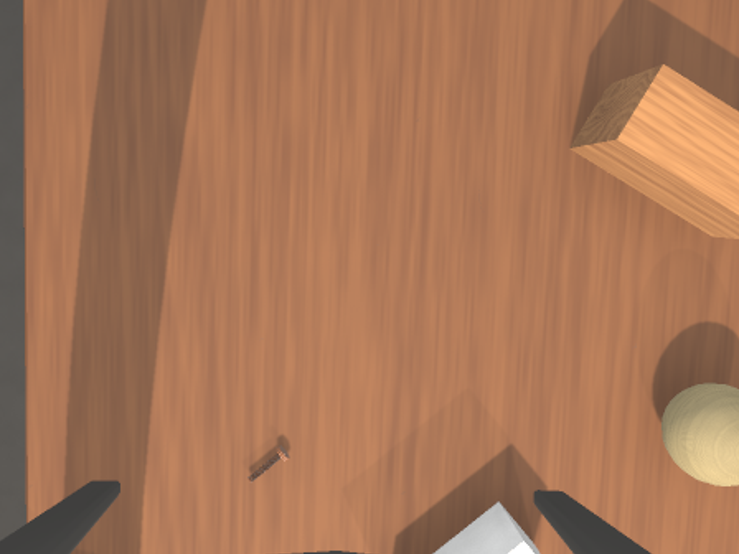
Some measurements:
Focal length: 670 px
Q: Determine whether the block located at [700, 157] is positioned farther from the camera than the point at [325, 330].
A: No
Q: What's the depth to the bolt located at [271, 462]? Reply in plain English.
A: The camera is separated from the bolt located at [271, 462] by 39.9 centimetres.
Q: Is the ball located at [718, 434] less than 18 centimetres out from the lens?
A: No
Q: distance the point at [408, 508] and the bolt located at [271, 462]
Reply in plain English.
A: The 3D distance between the point at [408, 508] and the bolt located at [271, 462] comes to 9.0 centimetres.
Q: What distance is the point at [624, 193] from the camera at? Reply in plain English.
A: Relative to the camera, the point at [624, 193] sits at a depth of 40.7 centimetres.
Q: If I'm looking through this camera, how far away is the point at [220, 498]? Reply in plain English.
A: The point at [220, 498] sits 40.5 centimetres from the camera.
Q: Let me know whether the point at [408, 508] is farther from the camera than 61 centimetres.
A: No
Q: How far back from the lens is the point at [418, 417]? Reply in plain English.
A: As far as I can tell, the point at [418, 417] is 41.1 centimetres from the camera.
